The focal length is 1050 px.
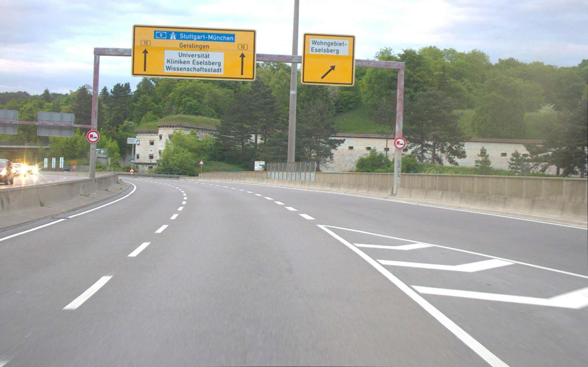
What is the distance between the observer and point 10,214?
25258mm

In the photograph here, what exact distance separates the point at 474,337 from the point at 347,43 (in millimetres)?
40865

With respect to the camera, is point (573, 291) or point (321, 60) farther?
point (321, 60)

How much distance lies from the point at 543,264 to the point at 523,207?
1782 centimetres

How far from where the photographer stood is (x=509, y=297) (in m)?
12.1

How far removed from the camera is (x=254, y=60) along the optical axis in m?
49.1

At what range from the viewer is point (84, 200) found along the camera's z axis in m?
35.3

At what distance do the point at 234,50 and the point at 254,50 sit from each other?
37.0 inches

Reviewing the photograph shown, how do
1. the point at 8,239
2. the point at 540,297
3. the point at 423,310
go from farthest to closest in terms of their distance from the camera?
the point at 8,239 → the point at 540,297 → the point at 423,310

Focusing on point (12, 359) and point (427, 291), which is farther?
point (427, 291)

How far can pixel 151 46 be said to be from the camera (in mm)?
48741

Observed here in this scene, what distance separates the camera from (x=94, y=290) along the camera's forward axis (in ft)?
40.7

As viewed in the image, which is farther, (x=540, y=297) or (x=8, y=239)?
(x=8, y=239)

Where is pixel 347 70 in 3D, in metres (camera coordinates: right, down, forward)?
(2.63, -5.15, 49.51)

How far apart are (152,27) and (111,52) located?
2.24m

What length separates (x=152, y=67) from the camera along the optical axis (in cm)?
4874

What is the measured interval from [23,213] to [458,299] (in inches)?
659

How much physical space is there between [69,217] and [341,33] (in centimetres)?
2510

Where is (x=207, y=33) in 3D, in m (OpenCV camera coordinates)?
(-3.95, -6.80, 48.92)

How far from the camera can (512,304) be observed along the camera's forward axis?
11569 mm

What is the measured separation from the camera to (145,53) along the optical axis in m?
48.7

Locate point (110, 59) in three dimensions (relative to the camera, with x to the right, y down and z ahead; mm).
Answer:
(-8438, -5559, 48735)

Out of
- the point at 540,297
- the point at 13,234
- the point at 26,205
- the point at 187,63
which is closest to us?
the point at 540,297
